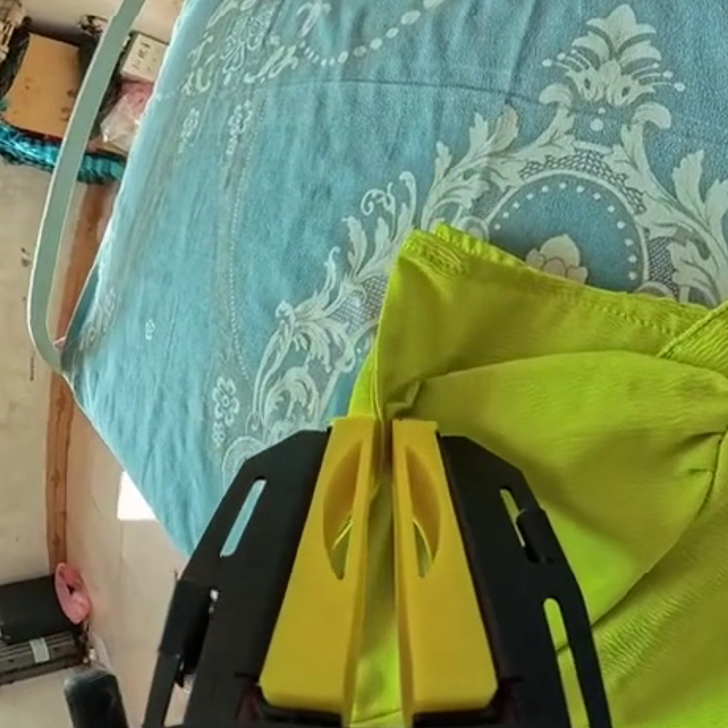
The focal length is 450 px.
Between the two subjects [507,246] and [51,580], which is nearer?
[507,246]

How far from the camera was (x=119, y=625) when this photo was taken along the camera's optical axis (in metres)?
2.46

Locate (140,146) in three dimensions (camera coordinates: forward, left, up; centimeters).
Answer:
(65.0, 36.9, 37.1)

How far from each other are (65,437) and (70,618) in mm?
1552

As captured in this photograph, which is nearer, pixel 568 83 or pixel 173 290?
pixel 568 83

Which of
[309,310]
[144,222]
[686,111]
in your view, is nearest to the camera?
[686,111]

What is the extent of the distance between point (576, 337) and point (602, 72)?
176 millimetres

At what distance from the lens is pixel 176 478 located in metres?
0.48

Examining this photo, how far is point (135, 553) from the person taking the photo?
7.185 feet

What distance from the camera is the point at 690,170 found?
188 mm

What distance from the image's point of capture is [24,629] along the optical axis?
2.73 meters

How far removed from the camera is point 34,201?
7.954 feet

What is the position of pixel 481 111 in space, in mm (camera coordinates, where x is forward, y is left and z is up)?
(271, -77, 172)

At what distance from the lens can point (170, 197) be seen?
1.802ft

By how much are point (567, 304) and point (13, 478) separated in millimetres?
4107

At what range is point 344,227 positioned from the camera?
0.34m

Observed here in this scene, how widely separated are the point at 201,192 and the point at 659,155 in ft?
1.52

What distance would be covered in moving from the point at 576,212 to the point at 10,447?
3961mm

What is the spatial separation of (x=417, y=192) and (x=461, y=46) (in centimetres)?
12.3

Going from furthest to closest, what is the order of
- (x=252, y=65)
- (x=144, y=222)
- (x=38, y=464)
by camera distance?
1. (x=38, y=464)
2. (x=144, y=222)
3. (x=252, y=65)

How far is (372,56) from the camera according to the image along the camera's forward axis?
33.8 centimetres

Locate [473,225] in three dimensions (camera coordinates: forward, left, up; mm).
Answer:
(270, -68, 88)

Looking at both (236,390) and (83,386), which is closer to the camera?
(236,390)
